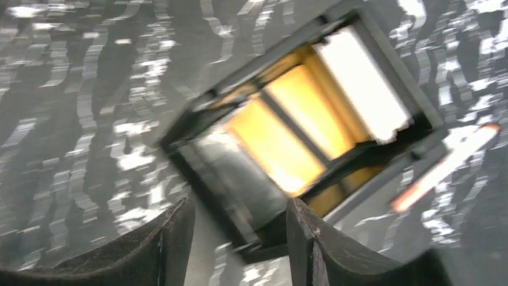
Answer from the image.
How far are the fingers' ends from the credit cards near (282,144) (cm)? Number only.

14.2

Which direction, left or right, aligns the end effector with the black tray near (226,175)?

left

Along the approach vector, what's the offset from the TCP to the black tray near (226,175) (cm)? Number only.

9.4

